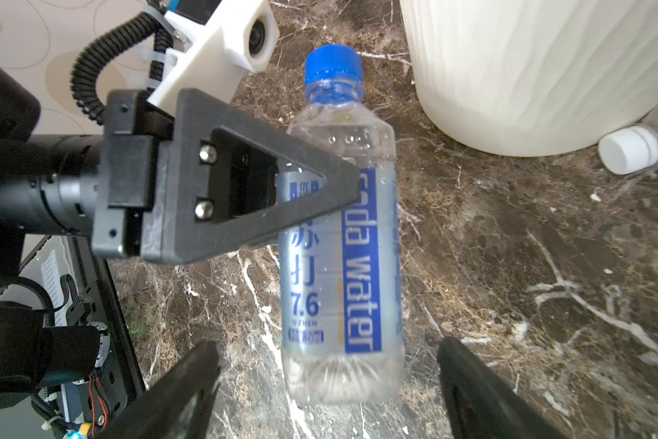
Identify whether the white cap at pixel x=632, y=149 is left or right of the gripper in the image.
right

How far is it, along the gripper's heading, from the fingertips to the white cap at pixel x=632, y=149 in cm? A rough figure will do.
13

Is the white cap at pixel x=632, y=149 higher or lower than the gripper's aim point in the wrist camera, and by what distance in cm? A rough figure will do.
3 up

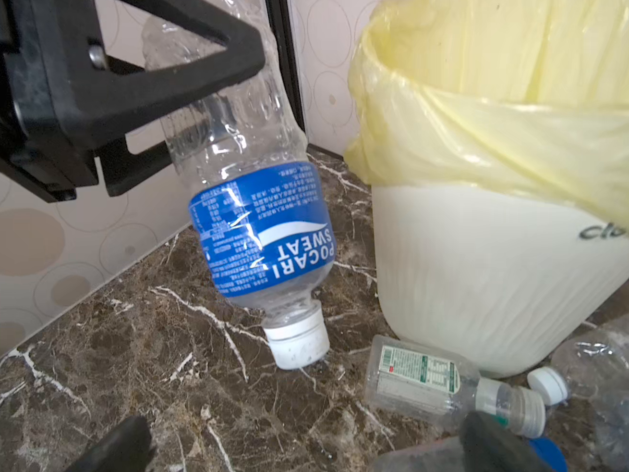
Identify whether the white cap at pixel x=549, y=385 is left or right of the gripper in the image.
right

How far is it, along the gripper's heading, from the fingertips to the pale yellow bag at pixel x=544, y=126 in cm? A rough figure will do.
10

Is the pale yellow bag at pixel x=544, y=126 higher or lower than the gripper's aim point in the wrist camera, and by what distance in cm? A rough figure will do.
7 up

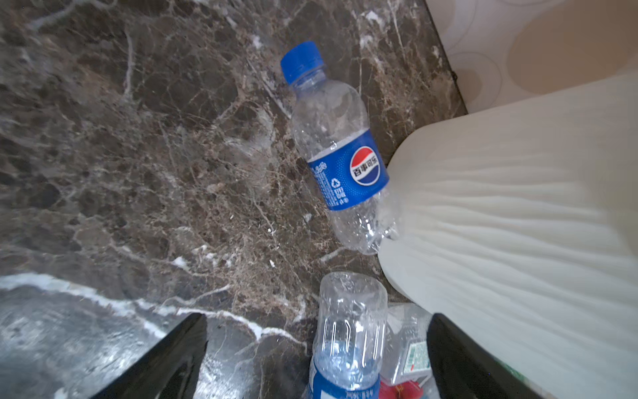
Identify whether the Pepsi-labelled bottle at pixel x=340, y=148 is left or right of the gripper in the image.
right

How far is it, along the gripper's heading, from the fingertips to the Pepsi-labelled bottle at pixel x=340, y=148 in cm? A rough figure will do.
9

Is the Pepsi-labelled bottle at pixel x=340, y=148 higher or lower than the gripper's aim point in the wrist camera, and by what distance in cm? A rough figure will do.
5 up

